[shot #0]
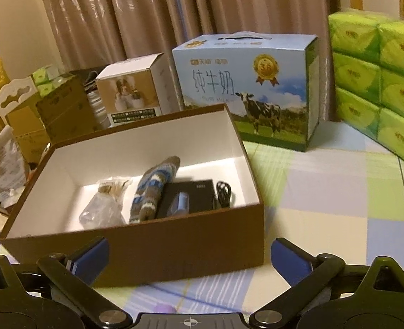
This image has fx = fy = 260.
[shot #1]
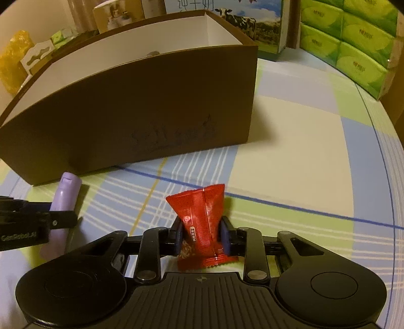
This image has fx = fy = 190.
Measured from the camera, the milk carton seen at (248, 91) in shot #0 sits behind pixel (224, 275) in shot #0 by 6.2 inches.
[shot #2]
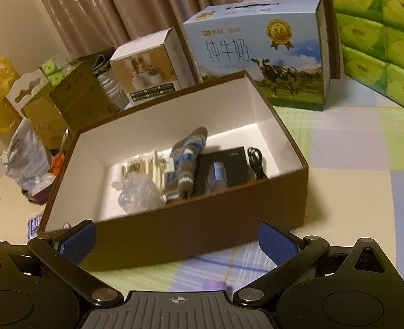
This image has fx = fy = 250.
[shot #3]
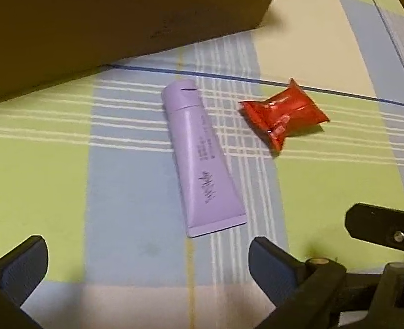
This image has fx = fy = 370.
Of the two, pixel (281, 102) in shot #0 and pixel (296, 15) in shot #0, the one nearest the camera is pixel (281, 102) in shot #0.
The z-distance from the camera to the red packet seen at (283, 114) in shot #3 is 11.3 inches.
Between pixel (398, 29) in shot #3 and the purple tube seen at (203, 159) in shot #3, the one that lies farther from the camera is pixel (398, 29) in shot #3.
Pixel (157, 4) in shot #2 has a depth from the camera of 47.1 inches.
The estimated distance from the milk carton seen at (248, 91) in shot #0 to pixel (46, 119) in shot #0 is 38.5 inches.
